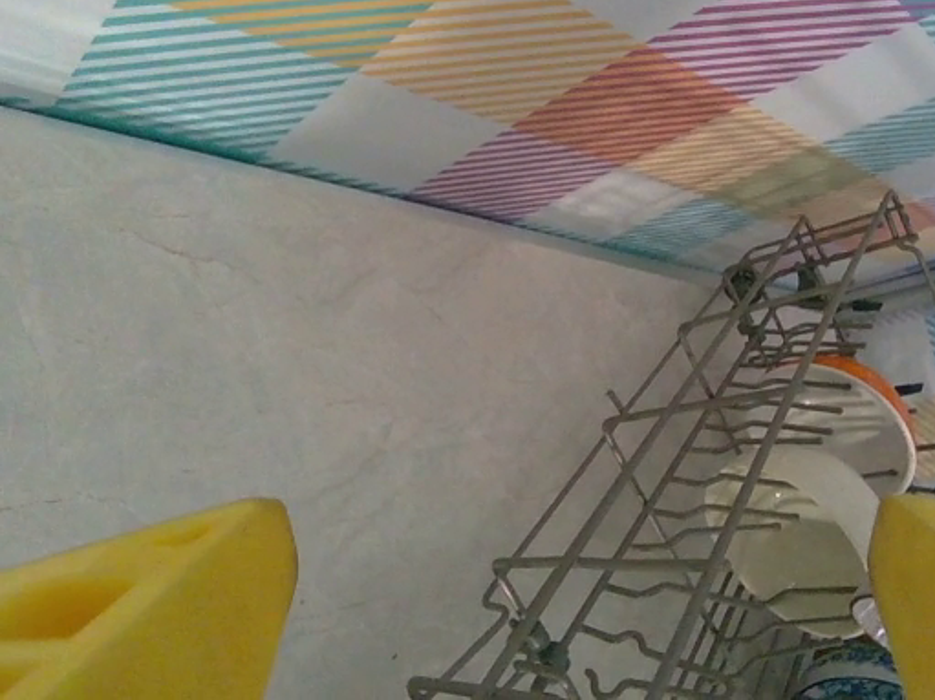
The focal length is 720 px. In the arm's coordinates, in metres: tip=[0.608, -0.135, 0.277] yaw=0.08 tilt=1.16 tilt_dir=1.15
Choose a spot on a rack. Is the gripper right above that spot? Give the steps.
Rack: at (635, 598)
Spot straight below the gripper: (41, 598)
Gap right in the picture: about 0.319 m
Gap up in the picture: about 0.008 m
Picture right, in the arm's axes = (cos(yaw), sin(yaw)) = (cos(0.08), sin(0.08)) = (0.997, 0.080)
Picture up, in the arm's axes = (-sin(yaw), cos(yaw)) = (-0.080, 0.997)
Move = gap right * picture right + gap up * picture up = 0.319 * (0.997, 0.080) + 0.008 * (-0.080, 0.997) = (0.317, 0.033) m
New position = tip + move = (0.608, -0.135) + (0.317, 0.033) = (0.925, -0.102) m
Length of the move = sqrt(0.317^2 + 0.033^2) = 0.319 m
Lined up (within 0.02 m)? 0.319 >= 0.02, so no
